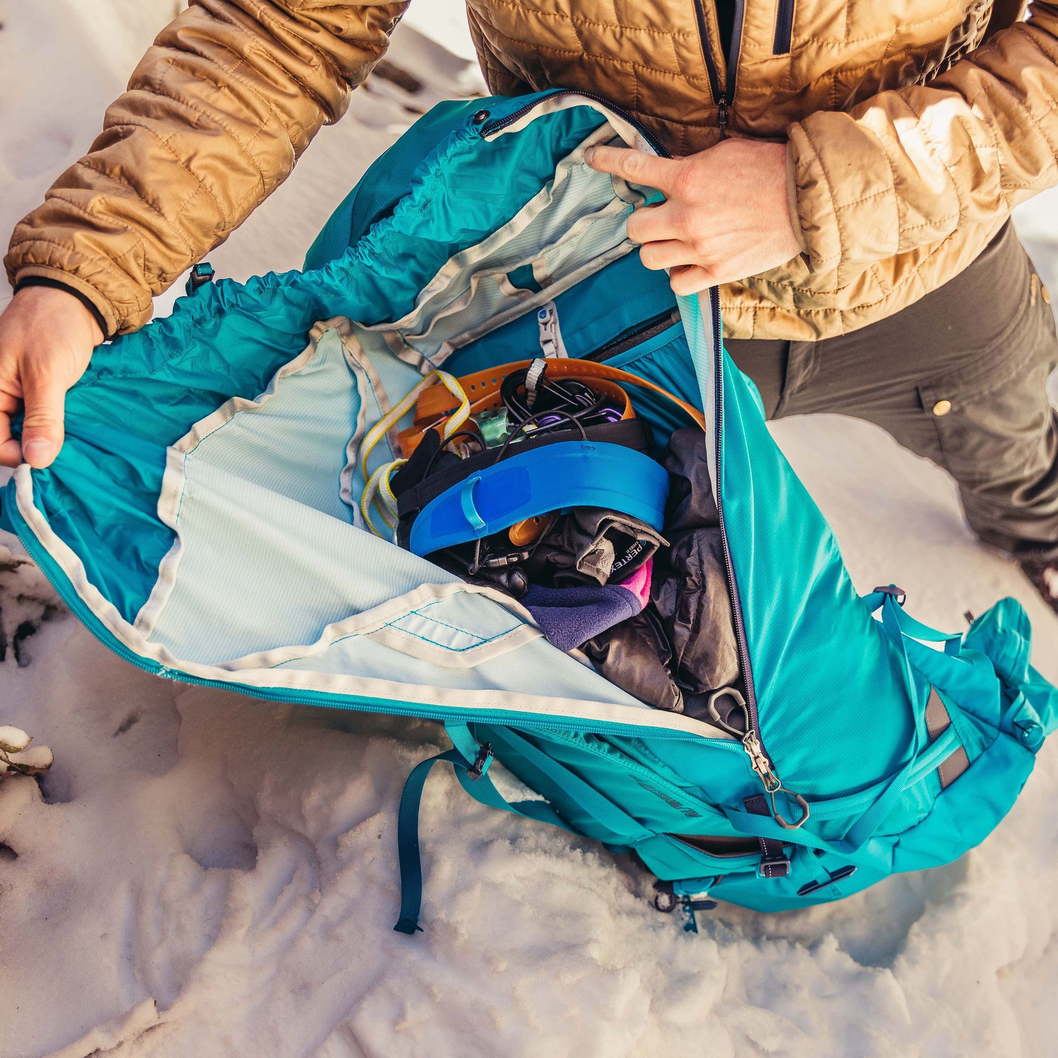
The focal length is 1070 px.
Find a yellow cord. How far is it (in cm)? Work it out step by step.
Location: (385, 470)
Endpoints: (364, 522), (446, 372)
Span in pixels = √((446 − 364)² + (522 − 372)²) = 171 px
True span ≈ 14.0 cm
Distance = focal length × true span / span in pixels = 1070 × 14.0 / 171 = 87.6 cm
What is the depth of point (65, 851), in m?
0.817
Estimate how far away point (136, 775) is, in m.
0.860
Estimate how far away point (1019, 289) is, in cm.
84.8
